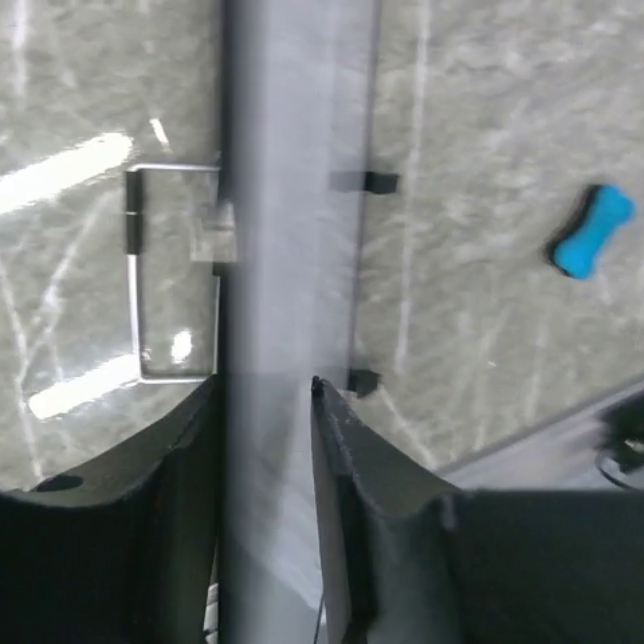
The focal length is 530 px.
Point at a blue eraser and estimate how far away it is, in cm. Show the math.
Pixel: (609, 211)
Endpoints: (565, 271), (623, 194)
Span in pixels = √((623 - 565)² + (271 - 194)²) = 96 px
Physical span ≈ 7.2 cm
Depth = focal length · physical span / span in pixels = 530 · 7.2 / 96 = 39.8 cm
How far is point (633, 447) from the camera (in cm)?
48.1
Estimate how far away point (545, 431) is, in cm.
46.7
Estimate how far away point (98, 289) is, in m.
0.361
